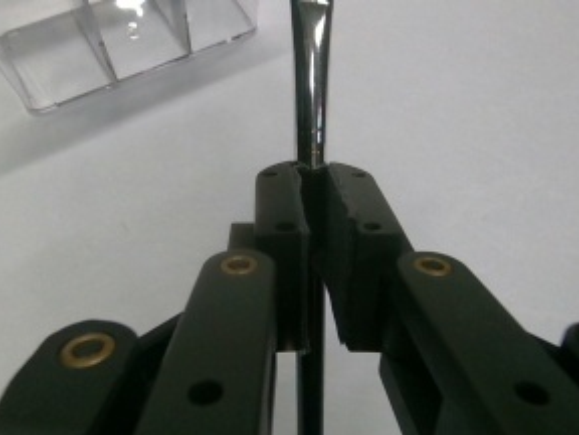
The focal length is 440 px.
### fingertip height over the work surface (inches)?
roughly 3.3 in

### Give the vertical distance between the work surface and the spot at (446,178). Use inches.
roughly 0.0 in

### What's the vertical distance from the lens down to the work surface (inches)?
roughly 7.1 in

